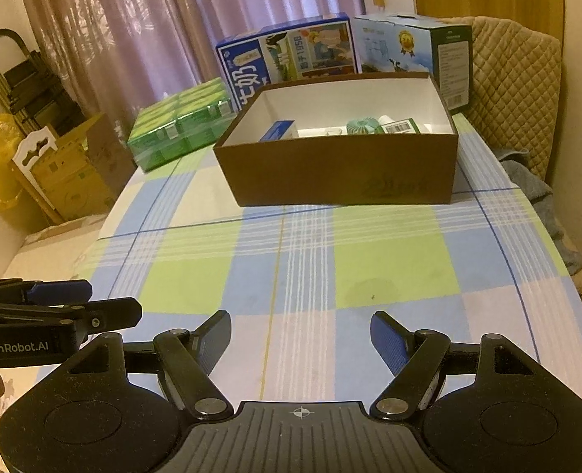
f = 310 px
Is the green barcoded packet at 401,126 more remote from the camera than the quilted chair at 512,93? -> no
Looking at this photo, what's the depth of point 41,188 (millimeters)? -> 1116 millimeters
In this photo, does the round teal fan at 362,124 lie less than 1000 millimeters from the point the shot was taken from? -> yes
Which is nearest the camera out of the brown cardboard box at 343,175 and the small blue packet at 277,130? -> the brown cardboard box
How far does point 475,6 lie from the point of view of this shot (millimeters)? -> 517 millimeters
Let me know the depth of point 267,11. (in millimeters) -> 1219 millimeters
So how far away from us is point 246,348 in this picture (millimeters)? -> 335 millimeters
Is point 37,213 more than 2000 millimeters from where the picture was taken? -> no
